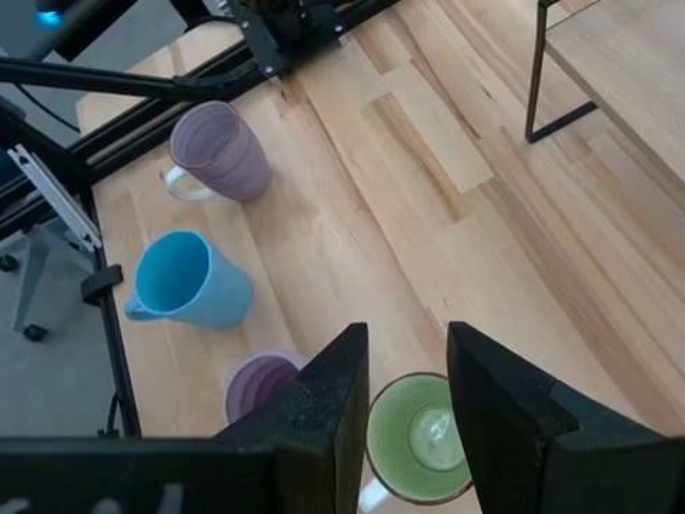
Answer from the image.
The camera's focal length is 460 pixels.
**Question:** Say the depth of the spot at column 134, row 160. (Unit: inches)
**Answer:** about 26.8 in

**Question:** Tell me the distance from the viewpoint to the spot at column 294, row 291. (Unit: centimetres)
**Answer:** about 51.7 cm

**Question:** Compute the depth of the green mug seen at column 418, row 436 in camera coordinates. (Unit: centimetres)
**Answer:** about 41.0 cm

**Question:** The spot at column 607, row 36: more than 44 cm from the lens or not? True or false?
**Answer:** false

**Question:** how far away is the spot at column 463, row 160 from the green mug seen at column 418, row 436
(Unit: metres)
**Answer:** about 0.293 m

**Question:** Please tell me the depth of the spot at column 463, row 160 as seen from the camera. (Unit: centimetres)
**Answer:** about 51.0 cm

